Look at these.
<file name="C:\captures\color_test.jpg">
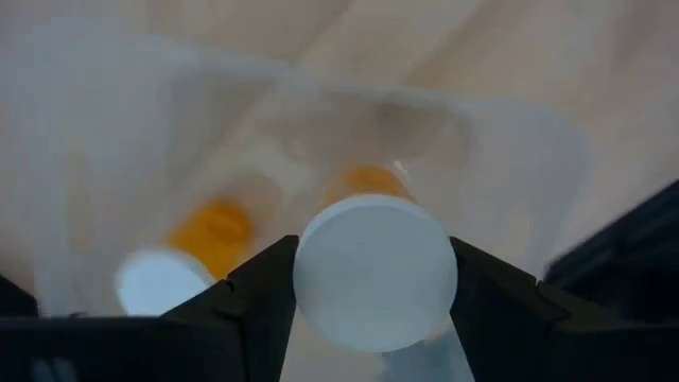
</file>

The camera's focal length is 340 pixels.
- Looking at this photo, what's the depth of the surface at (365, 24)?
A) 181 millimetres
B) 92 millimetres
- A) 181 millimetres
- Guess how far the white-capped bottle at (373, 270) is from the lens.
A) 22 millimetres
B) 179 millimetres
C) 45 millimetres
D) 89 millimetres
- D) 89 millimetres
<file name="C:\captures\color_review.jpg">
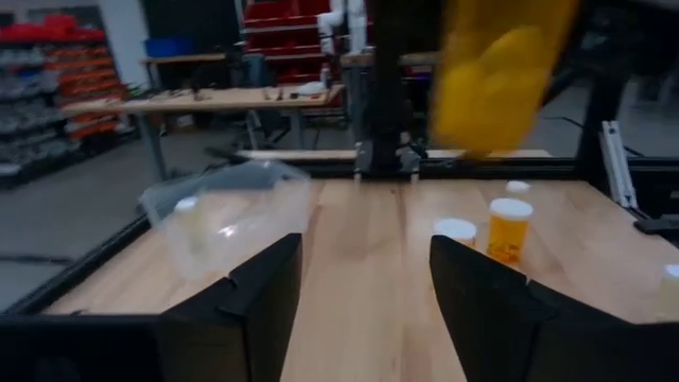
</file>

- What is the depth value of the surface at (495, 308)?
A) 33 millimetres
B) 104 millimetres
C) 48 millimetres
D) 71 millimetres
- D) 71 millimetres
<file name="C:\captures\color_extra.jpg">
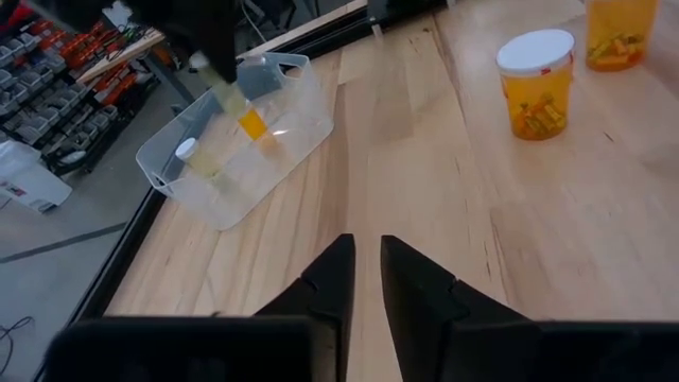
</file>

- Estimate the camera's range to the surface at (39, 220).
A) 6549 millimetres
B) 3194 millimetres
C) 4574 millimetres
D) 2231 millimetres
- B) 3194 millimetres
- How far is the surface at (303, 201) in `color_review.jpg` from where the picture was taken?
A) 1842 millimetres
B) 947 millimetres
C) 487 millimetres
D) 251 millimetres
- C) 487 millimetres
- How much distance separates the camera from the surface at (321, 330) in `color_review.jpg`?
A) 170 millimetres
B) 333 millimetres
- B) 333 millimetres
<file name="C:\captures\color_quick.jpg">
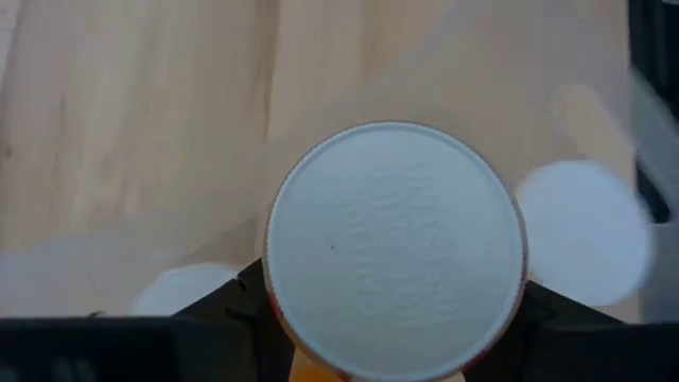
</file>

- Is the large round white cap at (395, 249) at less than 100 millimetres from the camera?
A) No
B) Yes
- B) Yes
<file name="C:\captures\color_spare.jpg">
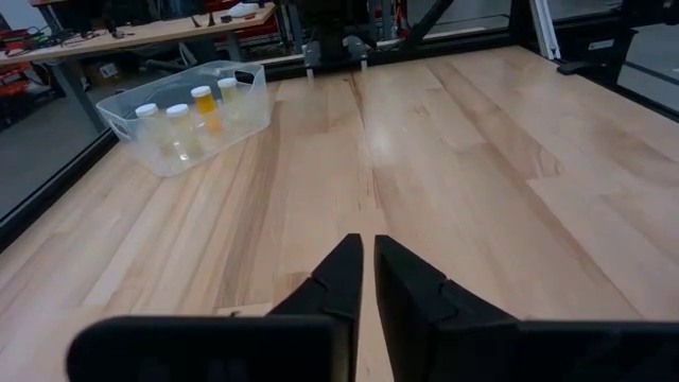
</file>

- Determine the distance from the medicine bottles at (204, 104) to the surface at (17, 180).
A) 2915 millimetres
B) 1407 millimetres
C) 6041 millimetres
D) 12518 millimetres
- A) 2915 millimetres
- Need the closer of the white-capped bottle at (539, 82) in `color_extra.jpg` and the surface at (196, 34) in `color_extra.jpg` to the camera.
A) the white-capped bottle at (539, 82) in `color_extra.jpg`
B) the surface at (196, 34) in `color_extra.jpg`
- A) the white-capped bottle at (539, 82) in `color_extra.jpg`
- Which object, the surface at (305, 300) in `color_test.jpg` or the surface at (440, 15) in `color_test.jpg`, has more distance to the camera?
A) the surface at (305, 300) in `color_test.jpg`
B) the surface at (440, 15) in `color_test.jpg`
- B) the surface at (440, 15) in `color_test.jpg`
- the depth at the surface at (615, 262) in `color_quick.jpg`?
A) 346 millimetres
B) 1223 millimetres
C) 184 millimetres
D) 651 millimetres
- C) 184 millimetres
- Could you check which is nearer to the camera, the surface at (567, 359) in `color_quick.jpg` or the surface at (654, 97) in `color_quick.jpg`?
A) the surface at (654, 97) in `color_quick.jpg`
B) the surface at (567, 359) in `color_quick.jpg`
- B) the surface at (567, 359) in `color_quick.jpg`
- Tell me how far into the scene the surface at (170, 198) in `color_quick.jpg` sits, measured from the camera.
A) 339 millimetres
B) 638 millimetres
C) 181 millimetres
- C) 181 millimetres
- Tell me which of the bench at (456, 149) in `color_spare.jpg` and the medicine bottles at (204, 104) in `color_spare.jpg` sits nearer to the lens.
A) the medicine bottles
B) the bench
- B) the bench
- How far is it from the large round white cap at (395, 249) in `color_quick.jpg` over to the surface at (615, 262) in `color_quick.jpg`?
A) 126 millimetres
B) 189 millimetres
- B) 189 millimetres
